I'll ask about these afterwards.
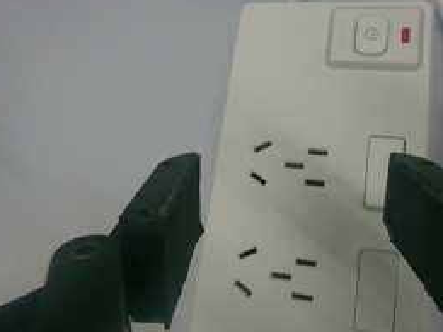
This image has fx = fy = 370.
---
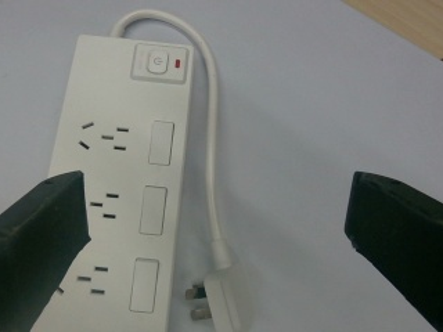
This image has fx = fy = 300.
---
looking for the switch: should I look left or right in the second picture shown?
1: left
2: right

1

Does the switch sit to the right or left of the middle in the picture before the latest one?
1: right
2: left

1

